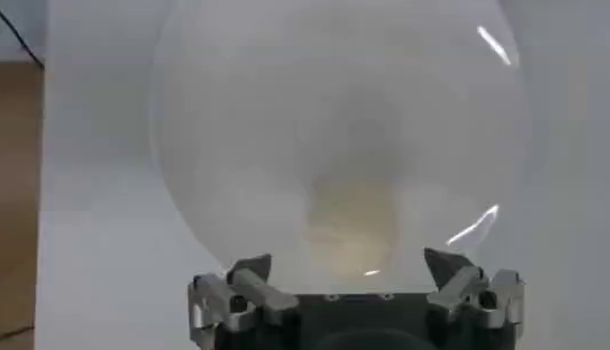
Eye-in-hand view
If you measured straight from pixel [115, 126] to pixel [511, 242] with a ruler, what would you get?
373 millimeters.
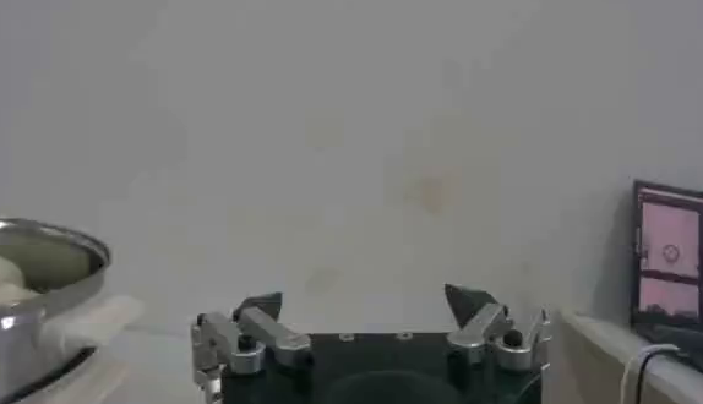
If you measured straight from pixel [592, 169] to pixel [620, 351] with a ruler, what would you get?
324 millimeters.
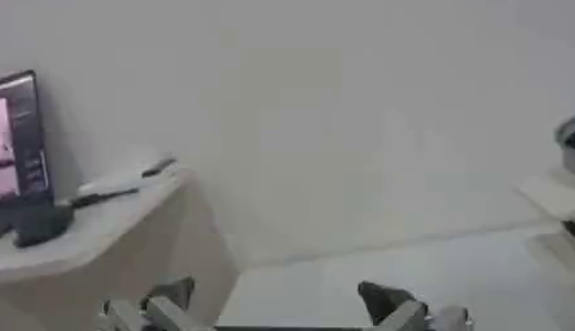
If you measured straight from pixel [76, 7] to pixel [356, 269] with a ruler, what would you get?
676 millimeters.
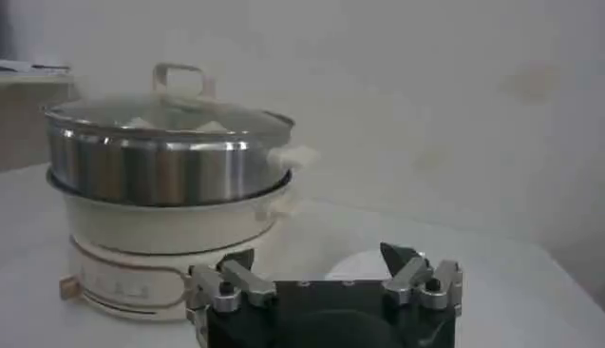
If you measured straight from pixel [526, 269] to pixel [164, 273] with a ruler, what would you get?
599 millimeters.
